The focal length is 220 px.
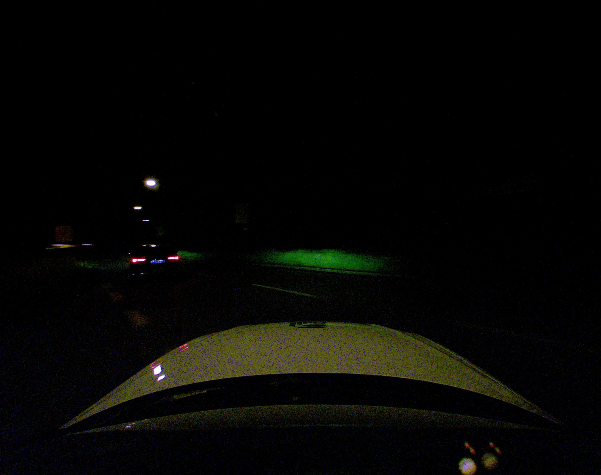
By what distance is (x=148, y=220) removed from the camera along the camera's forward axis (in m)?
59.9

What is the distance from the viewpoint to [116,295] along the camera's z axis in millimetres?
6935

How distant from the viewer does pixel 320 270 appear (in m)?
10.6

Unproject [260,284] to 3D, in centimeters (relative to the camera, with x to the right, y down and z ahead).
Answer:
(-152, 166, 777)

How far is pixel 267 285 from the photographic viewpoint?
7.71m

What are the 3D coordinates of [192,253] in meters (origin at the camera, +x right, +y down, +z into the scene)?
(-11.97, 1.87, 23.99)

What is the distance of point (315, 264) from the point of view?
1105cm

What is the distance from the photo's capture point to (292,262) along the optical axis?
483 inches

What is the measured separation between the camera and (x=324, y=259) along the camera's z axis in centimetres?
1064

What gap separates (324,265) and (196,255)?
1609 cm

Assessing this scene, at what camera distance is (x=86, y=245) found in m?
74.0

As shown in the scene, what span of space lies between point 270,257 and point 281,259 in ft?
3.88

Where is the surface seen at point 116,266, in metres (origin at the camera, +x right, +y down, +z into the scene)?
(-14.77, 2.34, 17.60)

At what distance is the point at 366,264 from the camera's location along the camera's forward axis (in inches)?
362
